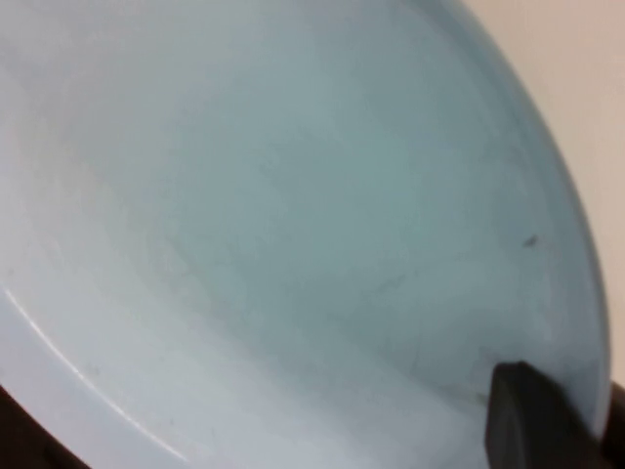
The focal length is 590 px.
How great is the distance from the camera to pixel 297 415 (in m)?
0.174

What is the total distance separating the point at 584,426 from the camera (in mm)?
95

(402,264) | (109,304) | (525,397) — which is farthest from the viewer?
(109,304)

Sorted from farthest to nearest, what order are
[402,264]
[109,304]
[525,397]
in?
[109,304] > [402,264] > [525,397]

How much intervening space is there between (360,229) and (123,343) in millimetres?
99

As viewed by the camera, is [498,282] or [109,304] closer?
[498,282]

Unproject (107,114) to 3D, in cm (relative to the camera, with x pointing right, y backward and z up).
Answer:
(-5.5, -16.2, 3.6)

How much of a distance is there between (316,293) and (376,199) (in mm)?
35

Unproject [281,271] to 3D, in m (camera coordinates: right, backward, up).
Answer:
(-0.008, -0.160, -0.006)

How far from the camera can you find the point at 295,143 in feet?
0.451

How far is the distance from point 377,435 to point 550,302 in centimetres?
6.6

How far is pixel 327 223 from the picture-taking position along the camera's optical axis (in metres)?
0.144

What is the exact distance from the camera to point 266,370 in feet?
0.580

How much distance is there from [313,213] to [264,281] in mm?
30

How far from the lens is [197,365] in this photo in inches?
7.39

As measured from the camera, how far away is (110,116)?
0.531 ft

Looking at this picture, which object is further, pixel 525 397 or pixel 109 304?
pixel 109 304

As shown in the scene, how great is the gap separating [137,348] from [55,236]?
0.144 feet

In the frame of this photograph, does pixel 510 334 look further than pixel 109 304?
No

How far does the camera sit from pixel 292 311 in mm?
164

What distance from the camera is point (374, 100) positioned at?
122 millimetres

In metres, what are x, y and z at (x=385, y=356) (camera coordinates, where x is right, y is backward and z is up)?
(0.019, -0.151, -0.028)
